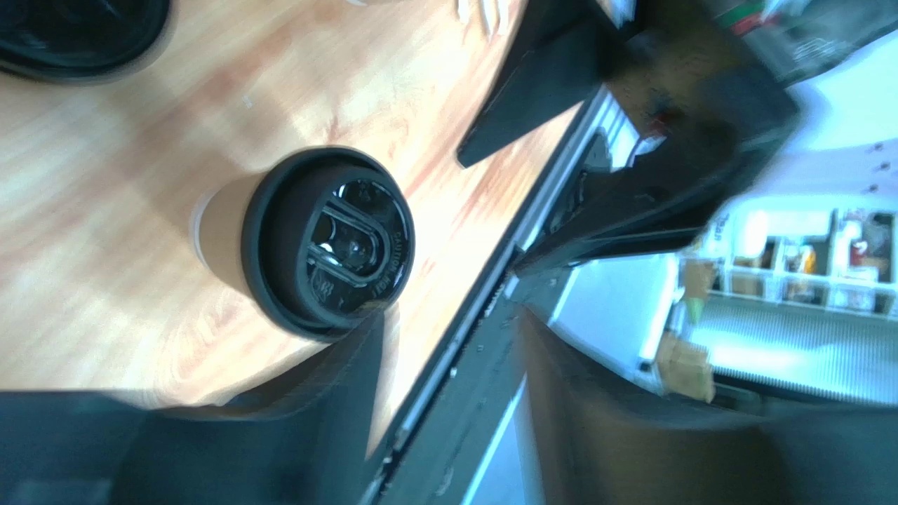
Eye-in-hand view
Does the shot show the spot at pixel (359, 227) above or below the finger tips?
The spot at pixel (359, 227) appears above the finger tips in the shot.
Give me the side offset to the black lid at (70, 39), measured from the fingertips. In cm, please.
Best guess: 15.4 cm to the left.
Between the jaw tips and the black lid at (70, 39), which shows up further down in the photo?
In the photo, the jaw tips appear further down.
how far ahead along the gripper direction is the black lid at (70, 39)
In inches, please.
Approximately 3.9 in.
